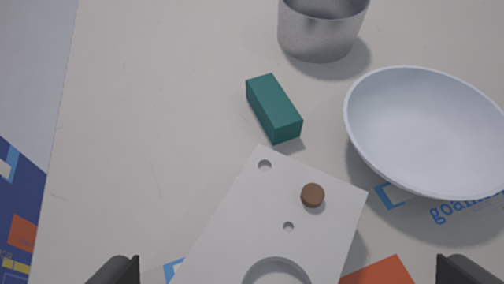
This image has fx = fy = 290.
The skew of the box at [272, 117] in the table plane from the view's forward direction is 23°.
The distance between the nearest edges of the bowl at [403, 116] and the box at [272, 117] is 0.031 m.
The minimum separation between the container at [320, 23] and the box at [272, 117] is 0.054 m.
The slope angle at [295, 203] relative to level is 0°.
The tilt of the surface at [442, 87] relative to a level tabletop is 58°.
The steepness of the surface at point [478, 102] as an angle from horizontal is 65°.
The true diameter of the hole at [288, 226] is 0.006 m.
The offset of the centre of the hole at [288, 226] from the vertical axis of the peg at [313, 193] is 0.023 m.
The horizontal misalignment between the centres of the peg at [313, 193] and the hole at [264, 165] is 0.036 m.
